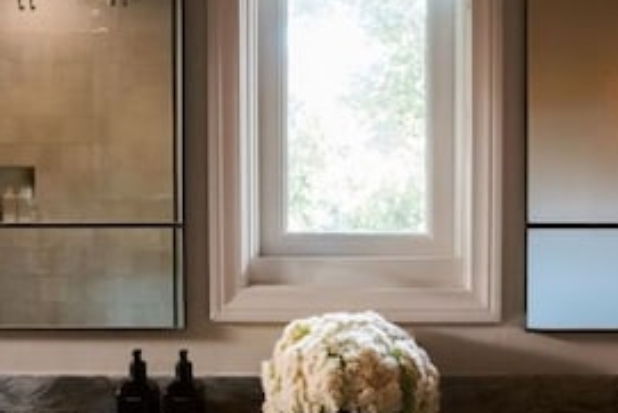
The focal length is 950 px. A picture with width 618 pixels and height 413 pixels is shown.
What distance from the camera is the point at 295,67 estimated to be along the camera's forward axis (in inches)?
81.8

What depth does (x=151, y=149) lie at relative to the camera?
6.50 ft

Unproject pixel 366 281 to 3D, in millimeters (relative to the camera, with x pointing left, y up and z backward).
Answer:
(-123, -161, -2012)

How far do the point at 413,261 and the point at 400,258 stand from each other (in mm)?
31

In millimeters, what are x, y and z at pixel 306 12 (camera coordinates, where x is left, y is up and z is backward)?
(2, 421, -2074)

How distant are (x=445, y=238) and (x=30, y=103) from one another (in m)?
0.92

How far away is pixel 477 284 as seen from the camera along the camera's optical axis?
1924mm

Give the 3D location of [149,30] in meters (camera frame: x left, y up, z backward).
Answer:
(0.32, 0.36, -1.98)

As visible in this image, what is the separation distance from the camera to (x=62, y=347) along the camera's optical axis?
2.03m

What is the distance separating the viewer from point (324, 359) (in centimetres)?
169

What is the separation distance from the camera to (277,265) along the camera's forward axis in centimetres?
204

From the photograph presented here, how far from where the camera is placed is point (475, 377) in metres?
1.90

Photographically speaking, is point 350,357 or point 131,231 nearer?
point 350,357

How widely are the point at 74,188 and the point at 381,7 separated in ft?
2.48

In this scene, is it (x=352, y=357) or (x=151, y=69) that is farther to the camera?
(x=151, y=69)

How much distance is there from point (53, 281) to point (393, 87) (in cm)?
83

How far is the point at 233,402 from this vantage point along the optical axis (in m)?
1.95

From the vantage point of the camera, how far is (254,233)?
2057 millimetres

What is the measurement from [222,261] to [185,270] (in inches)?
3.2

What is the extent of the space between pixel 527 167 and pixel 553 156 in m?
0.06
